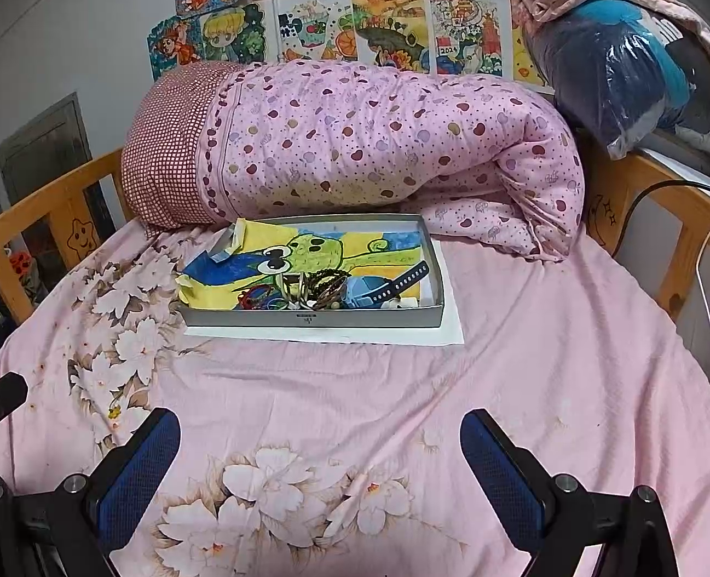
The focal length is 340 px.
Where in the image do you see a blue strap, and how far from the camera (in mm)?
[400, 282], 383 mm

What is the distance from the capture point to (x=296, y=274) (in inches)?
19.95

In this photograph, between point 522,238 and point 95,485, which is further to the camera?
point 522,238

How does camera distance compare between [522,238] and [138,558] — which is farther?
[522,238]

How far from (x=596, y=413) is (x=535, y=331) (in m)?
0.130

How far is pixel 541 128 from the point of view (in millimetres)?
413

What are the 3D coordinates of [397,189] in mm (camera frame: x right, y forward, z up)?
(71, 538, 163)

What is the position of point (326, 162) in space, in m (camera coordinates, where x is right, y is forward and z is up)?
(-0.043, 0.520, 0.205)

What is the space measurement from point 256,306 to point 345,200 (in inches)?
9.58

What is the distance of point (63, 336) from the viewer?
0.389 meters

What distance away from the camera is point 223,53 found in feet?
3.194

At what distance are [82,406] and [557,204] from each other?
0.714 meters

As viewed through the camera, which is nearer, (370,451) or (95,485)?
(95,485)

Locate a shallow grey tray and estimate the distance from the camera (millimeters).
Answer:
(312, 319), 403 millimeters

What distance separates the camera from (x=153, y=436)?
0.258 ft

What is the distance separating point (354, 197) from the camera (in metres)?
0.558

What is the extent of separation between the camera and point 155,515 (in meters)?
0.204

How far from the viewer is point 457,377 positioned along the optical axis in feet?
1.087

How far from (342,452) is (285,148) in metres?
0.470
